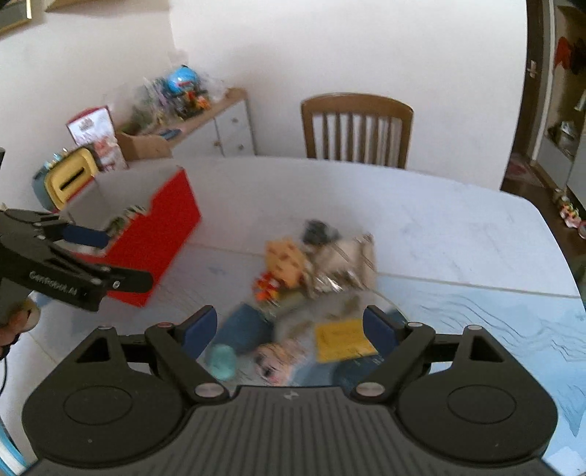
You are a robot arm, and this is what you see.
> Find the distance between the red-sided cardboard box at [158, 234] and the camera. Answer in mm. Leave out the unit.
369
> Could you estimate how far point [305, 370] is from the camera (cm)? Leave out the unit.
26.8
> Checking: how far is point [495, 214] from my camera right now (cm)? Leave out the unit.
40.9
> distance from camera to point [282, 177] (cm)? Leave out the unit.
55.5
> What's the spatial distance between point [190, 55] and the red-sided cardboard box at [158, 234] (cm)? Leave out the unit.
116.8
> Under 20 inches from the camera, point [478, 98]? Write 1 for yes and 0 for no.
0
